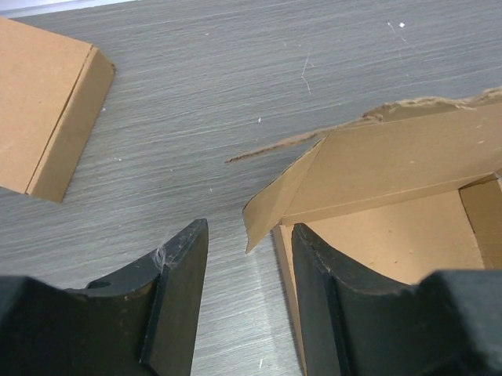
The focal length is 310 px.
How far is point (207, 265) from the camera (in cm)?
36.6
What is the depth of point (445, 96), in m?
0.428
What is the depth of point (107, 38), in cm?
41.4
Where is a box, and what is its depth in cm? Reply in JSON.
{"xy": [56, 77], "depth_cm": 33.4}
